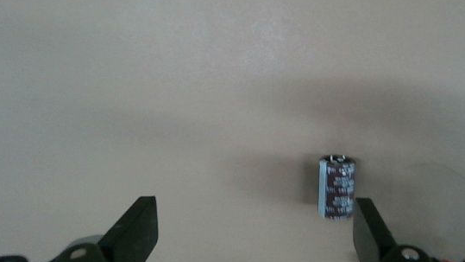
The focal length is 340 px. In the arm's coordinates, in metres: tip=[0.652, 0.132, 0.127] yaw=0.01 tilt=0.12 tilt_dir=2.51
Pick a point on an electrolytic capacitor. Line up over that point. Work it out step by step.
Electrolytic capacitor: at (338, 187)
Spot straight below the gripper: (279, 157)
Gap right in the picture: about 0.050 m
Gap up in the picture: about -0.018 m
Picture right, in the arm's axes = (cos(yaw), sin(yaw)) = (cos(0.01), sin(0.01)) = (1.000, 0.010)
Picture up, in the arm's axes = (-sin(yaw), cos(yaw)) = (-0.010, 1.000)
Move = gap right * picture right + gap up * picture up = 0.050 * (1.000, 0.010) + (-0.018) * (-0.010, 1.000) = (0.050, -0.017) m
Goal = tip + move = (0.652, 0.132) + (0.050, -0.017) = (0.702, 0.115) m
Distance to move = sqrt(0.050^2 + (-0.017)^2) = 0.053 m
Already lined up (within 0.02 m)? 0.053 >= 0.02, so no
